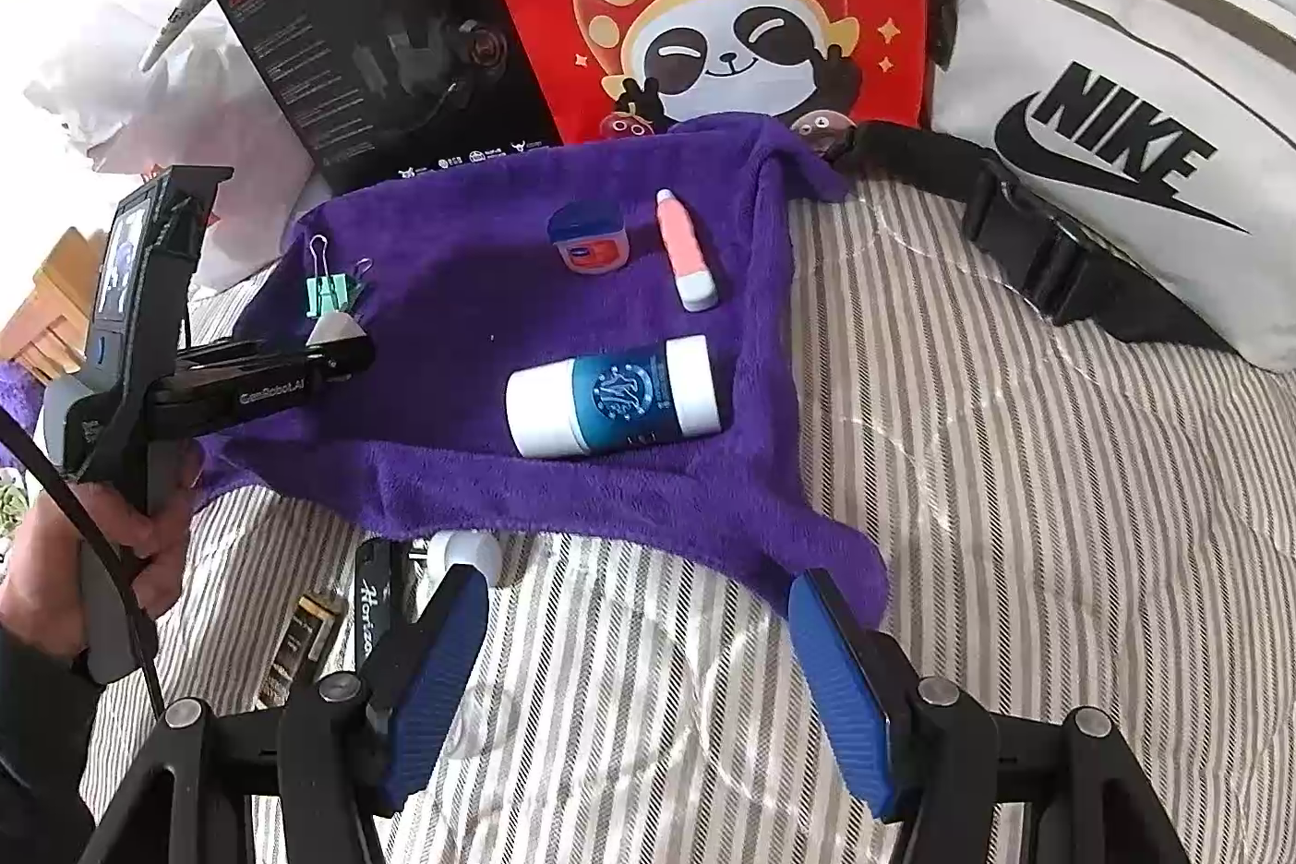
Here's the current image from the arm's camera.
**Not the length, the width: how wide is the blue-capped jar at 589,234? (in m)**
0.034 metres

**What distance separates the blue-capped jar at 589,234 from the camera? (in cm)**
25.5 centimetres

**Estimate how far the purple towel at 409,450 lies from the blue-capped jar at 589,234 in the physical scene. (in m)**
0.130 metres

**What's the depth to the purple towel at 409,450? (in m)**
0.202 metres

